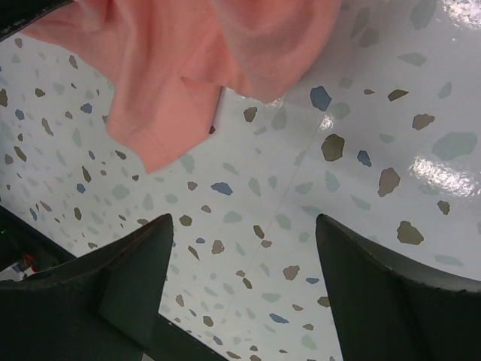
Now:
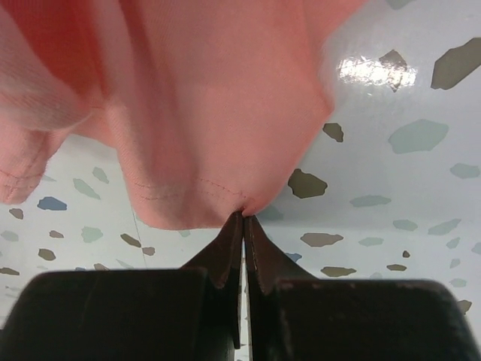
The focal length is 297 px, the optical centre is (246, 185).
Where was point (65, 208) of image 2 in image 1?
[229, 194]
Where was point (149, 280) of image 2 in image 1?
on the gripper
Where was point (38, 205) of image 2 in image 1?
[212, 186]
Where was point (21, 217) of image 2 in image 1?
[192, 189]
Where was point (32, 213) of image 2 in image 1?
[203, 189]
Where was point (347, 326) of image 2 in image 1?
on the gripper
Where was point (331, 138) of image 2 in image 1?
[440, 210]
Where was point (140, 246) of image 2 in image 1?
[263, 238]
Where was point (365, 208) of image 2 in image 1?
[443, 264]
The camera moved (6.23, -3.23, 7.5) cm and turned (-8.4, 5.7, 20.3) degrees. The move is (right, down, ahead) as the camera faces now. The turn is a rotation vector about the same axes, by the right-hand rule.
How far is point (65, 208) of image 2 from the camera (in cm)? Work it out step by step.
Same point in image 1: (229, 194)
Lens distortion: small
Without the rotation = (229, 194) rotated by (8.4, -5.7, -20.3) degrees = (196, 162)
Shift in x = 196 − 65 = 131 px
Pixels from centre = 196 − 246 = -50 px
Depth = (focal length × move right − pixels from centre × move ahead) ÷ shift = (297 × 6.23 − (-50) × 7.5) ÷ 131 = (1850.31 − (-375)) ÷ 131 = 2225.31 ÷ 131 = 17.0 cm
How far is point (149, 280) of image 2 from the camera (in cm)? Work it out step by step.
Same point in image 1: it moves with the camera, so can't triangulate
Depth ≈ 3.4 cm
